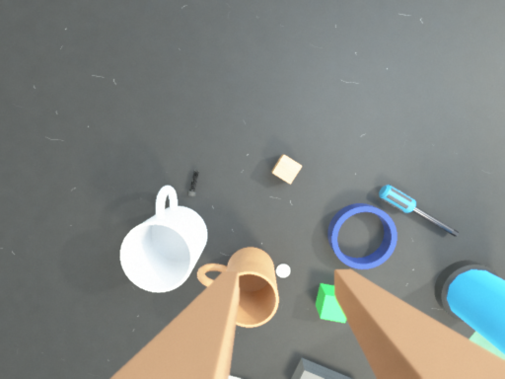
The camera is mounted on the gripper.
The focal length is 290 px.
For the gripper to line up with the bolt seen at <193, 184>, what vertical move in the gripper's own frame is needed? Answer: Up 18 mm.
For the gripper to line up with the block seen at <328, 304>, what vertical move in the gripper's own frame is needed? Answer: Down 151 mm.
For the gripper to line up with the mug seen at <251, 286>, what vertical move in the gripper's own frame is needed? Answer: Down 139 mm.
For the gripper to line up with the cube seen at <286, 169>, what vertical move in the gripper's own frame is needed? Answer: Up 40 mm.
Along the gripper's pointing direction, would the mug seen at <251, 286> lie beyond a 690 mm advance? Answer: No.
What's the approach-axis offset to the mug seen at <164, 247> from the fingertips? Answer: Roughly 303 mm.
Measure the gap from the fingertips to the screwdriver seen at <409, 205>. Answer: Roughly 348 mm.
